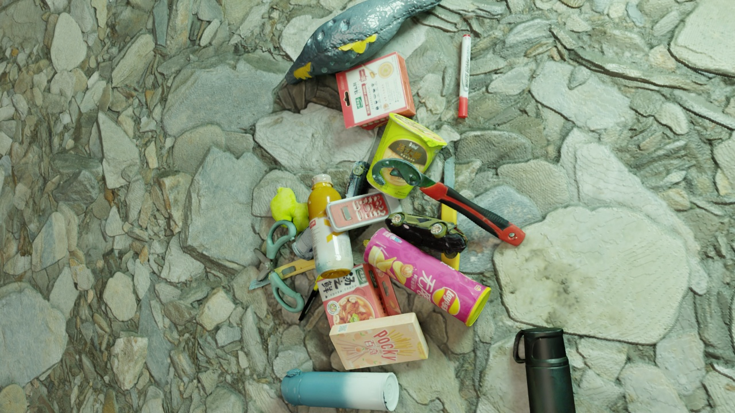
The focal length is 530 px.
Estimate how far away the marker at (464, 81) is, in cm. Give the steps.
Edges: (466, 34), (462, 118)
Actual span across the view ~ 14.7 cm
Span in the image = sqrt((466 - 462)**2 + (118 - 34)**2) = 84 px
Depth = focal length * actual span / span in the image = 530 * 14.7 / 84 = 92.8 cm
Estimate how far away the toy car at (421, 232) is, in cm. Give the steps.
Edges: (386, 218), (466, 246)
Actual span across the view ~ 14.5 cm
Span in the image = sqrt((466 - 386)**2 + (246 - 218)**2) = 85 px
Depth = focal length * actual span / span in the image = 530 * 14.5 / 85 = 90.4 cm
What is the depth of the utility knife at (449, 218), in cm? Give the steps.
Edges: (449, 157), (451, 266)
Actual span across the view ~ 18.9 cm
Span in the image = sqrt((451 - 449)**2 + (266 - 157)**2) = 109 px
Depth = focal length * actual span / span in the image = 530 * 18.9 / 109 = 91.9 cm
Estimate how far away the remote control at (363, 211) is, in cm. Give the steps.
Edges: (329, 220), (398, 200)
Actual span across the view ~ 12.8 cm
Span in the image = sqrt((398 - 329)**2 + (220 - 200)**2) = 72 px
Depth = focal length * actual span / span in the image = 530 * 12.8 / 72 = 94.2 cm
